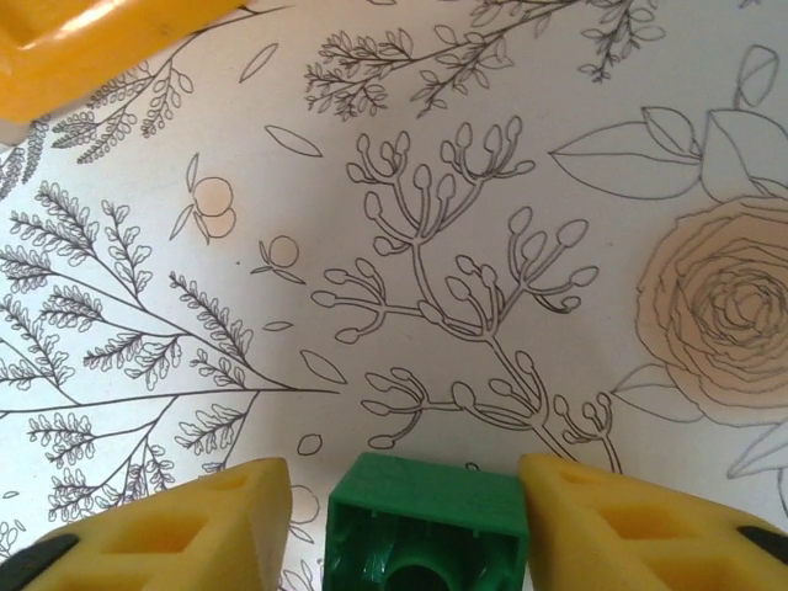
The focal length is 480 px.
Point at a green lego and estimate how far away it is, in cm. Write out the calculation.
Location: (414, 526)
Endpoints: (328, 522), (526, 522)
Apparent span = 526 - 328 = 198 px
True span ≈ 3.2 cm
Distance = focal length × true span / apparent span = 480 × 3.2 / 198 = 7.8 cm
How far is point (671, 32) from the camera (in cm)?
8.5
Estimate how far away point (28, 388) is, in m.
0.117
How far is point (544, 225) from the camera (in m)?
0.091
